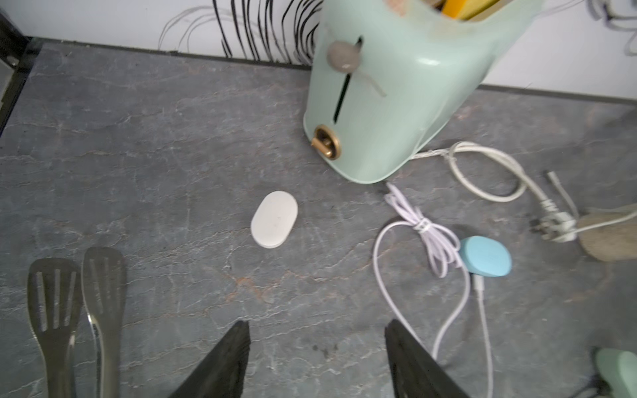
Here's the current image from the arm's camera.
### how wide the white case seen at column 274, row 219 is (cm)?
about 4.2 centimetres

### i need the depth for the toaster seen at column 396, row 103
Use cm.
about 17.1 centimetres

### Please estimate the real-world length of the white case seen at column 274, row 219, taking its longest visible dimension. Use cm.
about 6.1 centimetres

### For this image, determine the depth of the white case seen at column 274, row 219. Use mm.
about 236 millimetres

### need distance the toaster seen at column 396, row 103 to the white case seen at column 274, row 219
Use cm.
about 15.3 centimetres

